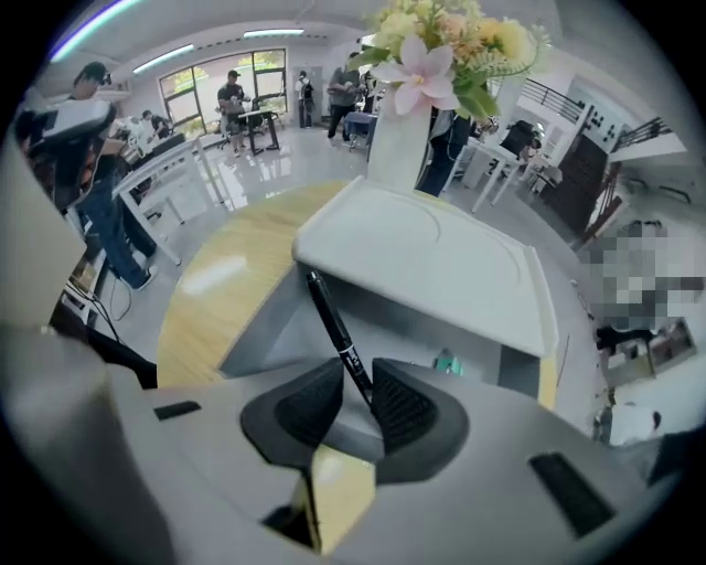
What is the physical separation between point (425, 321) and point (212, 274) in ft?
0.935

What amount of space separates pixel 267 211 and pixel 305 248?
0.234 meters

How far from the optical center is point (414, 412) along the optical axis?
0.061 metres

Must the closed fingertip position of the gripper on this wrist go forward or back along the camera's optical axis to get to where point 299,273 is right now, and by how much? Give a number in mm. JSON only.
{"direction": "forward", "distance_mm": 32}

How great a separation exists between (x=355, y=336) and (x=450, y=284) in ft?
0.315

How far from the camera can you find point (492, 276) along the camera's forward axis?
122mm

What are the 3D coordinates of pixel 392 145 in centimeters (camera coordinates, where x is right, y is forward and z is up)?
(3.9, 16.4, 15.7)

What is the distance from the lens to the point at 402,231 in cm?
14.4

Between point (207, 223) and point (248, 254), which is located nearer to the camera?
point (248, 254)

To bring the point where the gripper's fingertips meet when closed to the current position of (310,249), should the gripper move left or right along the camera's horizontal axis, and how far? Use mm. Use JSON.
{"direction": "left", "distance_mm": 29}

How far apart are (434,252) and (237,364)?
0.178 metres

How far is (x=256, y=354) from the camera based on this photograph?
11.8 cm

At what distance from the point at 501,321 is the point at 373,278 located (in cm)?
10.1

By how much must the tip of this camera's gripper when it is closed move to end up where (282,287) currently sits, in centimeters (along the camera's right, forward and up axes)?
(-5.3, 1.7, 4.5)

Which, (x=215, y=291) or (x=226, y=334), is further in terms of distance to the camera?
(x=215, y=291)

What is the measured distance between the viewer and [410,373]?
0.252 feet

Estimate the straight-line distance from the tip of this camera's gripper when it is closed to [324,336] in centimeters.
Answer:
5.4

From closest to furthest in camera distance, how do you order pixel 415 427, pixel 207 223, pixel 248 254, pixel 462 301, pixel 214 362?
1. pixel 415 427
2. pixel 462 301
3. pixel 214 362
4. pixel 248 254
5. pixel 207 223

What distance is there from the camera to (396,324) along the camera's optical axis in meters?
0.161

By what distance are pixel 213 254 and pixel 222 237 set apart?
0.130 feet

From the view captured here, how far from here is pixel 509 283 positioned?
4.66 inches

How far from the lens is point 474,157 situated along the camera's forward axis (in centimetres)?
181.3

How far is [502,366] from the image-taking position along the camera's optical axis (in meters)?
0.131

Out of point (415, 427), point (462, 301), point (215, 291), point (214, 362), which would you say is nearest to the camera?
point (415, 427)

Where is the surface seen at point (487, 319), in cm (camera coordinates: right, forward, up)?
(9.0, 9.9, -3.0)

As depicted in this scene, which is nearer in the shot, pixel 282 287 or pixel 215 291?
pixel 282 287

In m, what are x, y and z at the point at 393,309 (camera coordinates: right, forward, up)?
(0.036, 0.170, -0.033)
